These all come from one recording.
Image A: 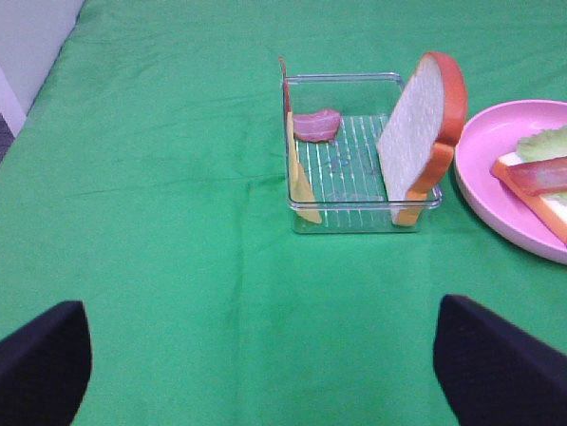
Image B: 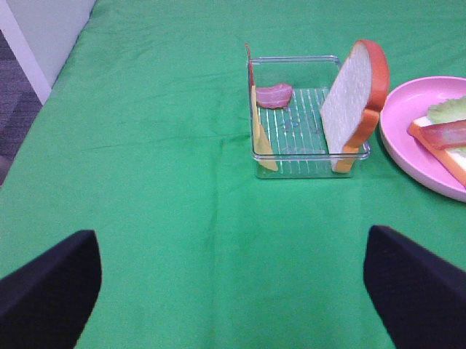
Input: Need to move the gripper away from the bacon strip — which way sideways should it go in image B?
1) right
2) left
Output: 2)
